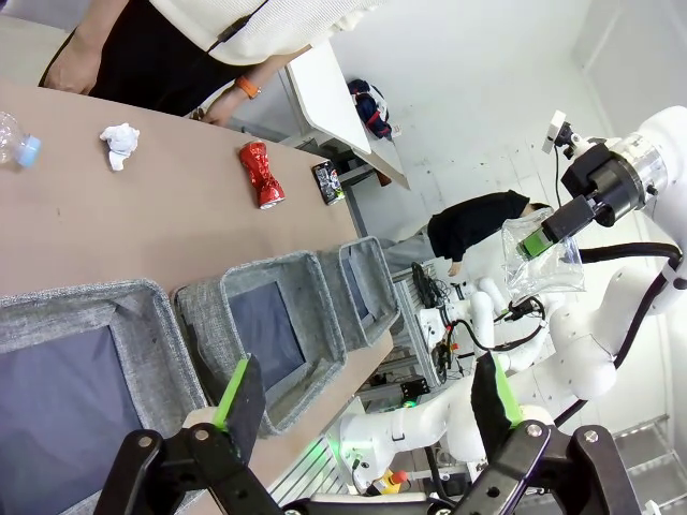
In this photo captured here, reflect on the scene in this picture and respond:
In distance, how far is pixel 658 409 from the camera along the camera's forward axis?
114.18 inches

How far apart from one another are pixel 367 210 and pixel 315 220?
110.45 inches

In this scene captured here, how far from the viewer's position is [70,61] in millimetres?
447

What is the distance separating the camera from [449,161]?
335.8cm

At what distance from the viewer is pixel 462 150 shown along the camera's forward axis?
330.2 centimetres

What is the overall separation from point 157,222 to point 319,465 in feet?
2.25

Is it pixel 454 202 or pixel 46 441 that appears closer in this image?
pixel 46 441

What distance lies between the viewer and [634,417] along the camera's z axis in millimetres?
3025

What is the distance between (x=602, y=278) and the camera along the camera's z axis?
3.01 m

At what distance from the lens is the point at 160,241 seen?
0.48m

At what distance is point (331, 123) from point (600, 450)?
133.7 centimetres

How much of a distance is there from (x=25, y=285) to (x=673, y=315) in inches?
154.74

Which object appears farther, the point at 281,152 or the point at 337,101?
the point at 337,101

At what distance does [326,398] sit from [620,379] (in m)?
3.70

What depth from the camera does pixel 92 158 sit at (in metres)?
0.41

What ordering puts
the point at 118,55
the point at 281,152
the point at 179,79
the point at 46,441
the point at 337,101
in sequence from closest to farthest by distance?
the point at 46,441, the point at 118,55, the point at 179,79, the point at 281,152, the point at 337,101

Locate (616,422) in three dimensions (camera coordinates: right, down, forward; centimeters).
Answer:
(280.8, 165.4, 311.4)

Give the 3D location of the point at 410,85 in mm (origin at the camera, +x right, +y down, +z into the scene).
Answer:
(517, -1423, 2882)

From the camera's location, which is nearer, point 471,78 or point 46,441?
point 46,441

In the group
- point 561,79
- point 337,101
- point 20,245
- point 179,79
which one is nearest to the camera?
point 20,245

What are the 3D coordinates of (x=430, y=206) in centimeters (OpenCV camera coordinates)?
(77.4, -51.3, 347.9)

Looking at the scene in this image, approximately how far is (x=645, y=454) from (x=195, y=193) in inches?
171.70

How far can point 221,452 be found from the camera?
90mm
